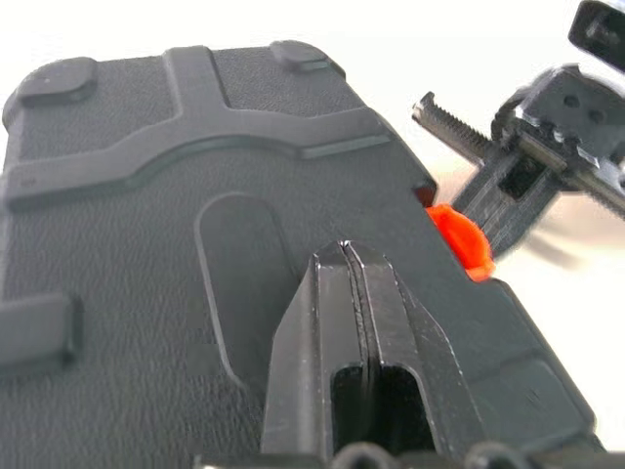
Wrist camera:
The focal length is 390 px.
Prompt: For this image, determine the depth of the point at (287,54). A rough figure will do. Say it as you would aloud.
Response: Seventeen centimetres

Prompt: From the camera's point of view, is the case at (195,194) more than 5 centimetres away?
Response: Yes

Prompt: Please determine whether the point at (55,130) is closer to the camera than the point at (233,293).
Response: No

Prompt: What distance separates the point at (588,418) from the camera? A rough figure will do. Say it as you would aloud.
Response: Nine centimetres

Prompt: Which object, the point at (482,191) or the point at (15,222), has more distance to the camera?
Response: The point at (482,191)

